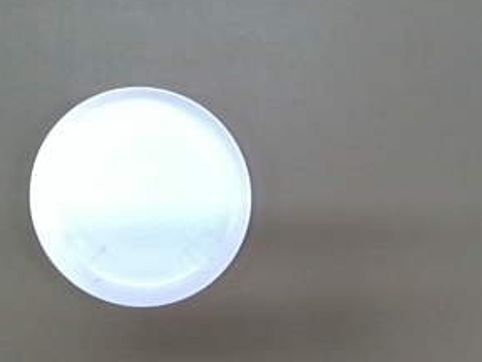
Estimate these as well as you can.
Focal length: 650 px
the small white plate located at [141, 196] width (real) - 18.6 centimetres.
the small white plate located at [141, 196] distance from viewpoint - 55.2 centimetres.
